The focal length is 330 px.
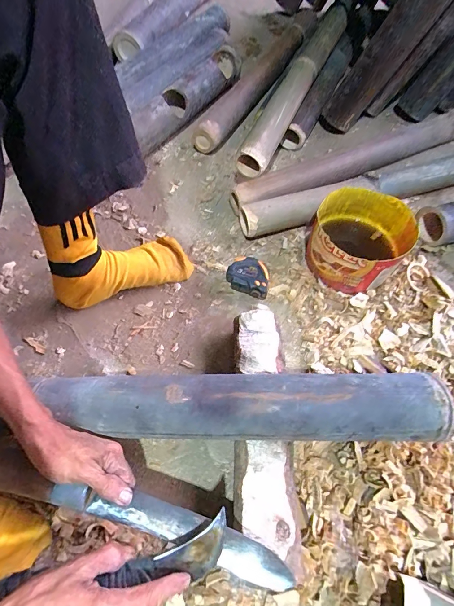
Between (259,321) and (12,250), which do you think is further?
(12,250)

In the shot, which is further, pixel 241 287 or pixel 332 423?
pixel 241 287

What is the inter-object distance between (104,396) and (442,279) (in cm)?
53.5

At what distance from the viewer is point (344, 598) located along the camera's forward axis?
0.357m

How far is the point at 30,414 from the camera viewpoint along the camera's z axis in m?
0.326

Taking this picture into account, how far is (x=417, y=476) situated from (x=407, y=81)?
2.268 ft

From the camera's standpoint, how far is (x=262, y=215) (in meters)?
0.564

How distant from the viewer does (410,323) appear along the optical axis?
503 mm

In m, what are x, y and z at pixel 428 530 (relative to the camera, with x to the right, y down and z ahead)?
(0.216, 0.245, 0.357)

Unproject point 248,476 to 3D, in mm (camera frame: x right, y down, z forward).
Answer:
(24, 194, 372)

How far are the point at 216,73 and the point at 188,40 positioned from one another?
0.186m

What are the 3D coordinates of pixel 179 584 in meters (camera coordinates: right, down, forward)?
(-0.043, 0.253, 0.299)

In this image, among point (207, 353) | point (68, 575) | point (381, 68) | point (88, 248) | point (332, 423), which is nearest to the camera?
point (68, 575)

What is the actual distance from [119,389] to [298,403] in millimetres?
199

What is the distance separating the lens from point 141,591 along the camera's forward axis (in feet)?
0.913

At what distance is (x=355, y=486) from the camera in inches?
15.83

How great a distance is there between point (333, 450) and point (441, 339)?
0.228 metres

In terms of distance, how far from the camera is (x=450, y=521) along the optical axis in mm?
365

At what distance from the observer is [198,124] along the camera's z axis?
69.1 cm

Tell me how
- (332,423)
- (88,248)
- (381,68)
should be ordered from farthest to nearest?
1. (381,68)
2. (88,248)
3. (332,423)

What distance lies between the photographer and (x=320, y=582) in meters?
0.364

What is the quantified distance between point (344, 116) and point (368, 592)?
0.749m

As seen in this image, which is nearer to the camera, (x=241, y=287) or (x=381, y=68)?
(x=241, y=287)
